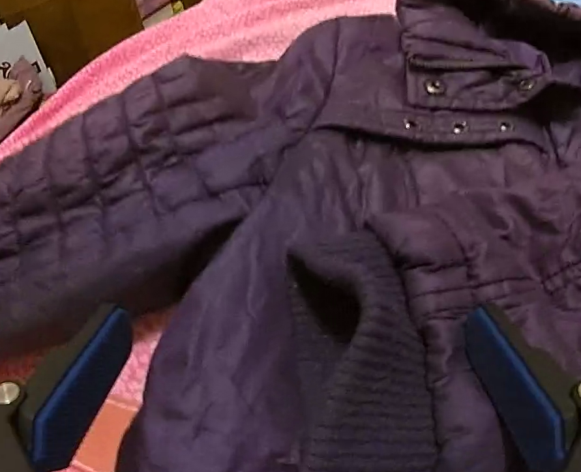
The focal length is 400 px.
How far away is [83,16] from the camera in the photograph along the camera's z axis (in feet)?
3.770

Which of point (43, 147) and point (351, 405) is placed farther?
point (43, 147)

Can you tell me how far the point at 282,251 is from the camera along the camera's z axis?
0.142 metres

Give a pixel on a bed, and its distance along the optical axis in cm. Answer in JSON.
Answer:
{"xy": [242, 11], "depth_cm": 38.5}

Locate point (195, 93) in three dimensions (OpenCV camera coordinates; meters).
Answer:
(-0.053, -0.078, 0.206)

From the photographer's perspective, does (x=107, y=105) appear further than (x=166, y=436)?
Yes

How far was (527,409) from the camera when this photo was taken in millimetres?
72

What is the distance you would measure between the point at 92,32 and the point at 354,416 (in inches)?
61.92

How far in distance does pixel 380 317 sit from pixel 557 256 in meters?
0.071

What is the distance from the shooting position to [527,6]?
0.228 m

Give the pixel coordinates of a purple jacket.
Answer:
[438, 206]

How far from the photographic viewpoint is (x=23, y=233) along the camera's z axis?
0.533 ft

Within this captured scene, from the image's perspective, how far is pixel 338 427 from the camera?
9.4 cm

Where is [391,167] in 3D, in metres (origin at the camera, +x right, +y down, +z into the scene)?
(0.047, -0.031, 0.180)

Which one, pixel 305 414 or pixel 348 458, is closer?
pixel 348 458

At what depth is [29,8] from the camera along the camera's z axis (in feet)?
3.746

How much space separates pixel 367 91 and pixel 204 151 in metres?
0.100

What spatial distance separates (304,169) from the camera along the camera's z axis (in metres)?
0.169

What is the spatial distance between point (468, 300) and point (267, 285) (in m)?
0.065
